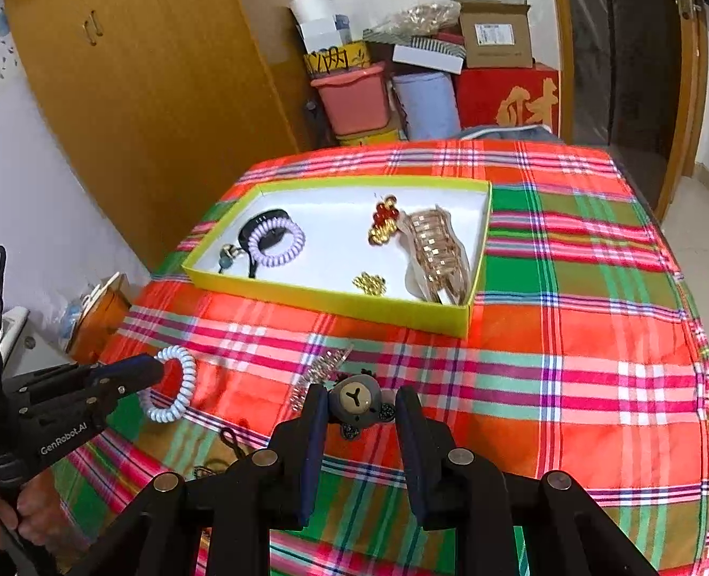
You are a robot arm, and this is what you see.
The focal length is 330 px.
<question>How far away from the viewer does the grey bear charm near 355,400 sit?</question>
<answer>116 mm.</answer>
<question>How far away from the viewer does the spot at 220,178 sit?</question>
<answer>861 mm.</answer>
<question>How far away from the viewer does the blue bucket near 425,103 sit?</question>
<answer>912 mm.</answer>
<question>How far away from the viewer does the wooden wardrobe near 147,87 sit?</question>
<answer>624 mm.</answer>
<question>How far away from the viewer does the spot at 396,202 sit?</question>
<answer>329 mm.</answer>
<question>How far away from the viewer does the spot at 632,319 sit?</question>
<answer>176 mm.</answer>
